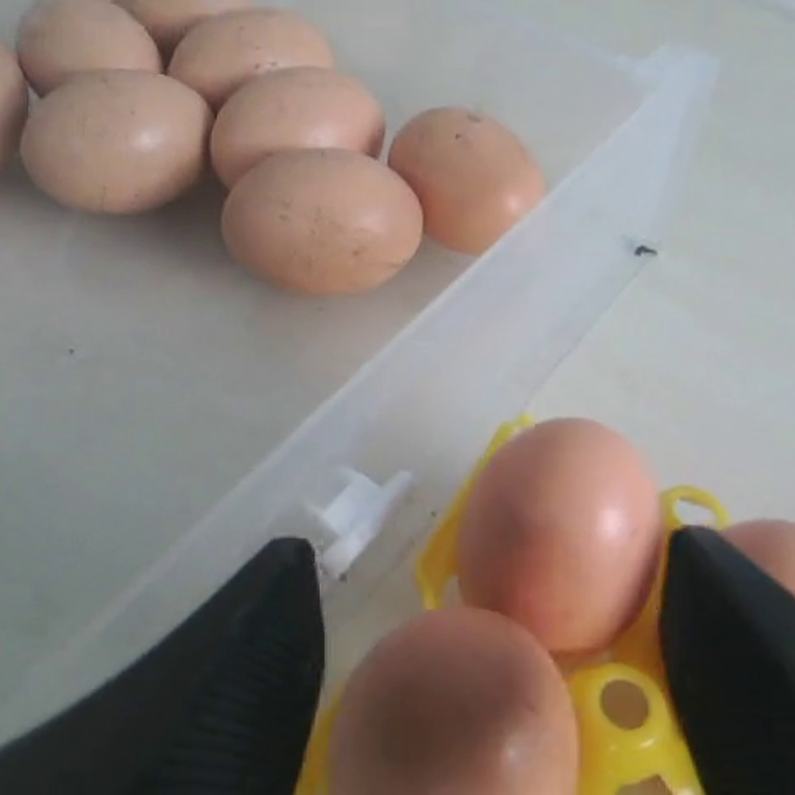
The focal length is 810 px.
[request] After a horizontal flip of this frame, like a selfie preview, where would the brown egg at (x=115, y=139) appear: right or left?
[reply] right
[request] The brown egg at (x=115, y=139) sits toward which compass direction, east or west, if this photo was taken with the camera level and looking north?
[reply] west
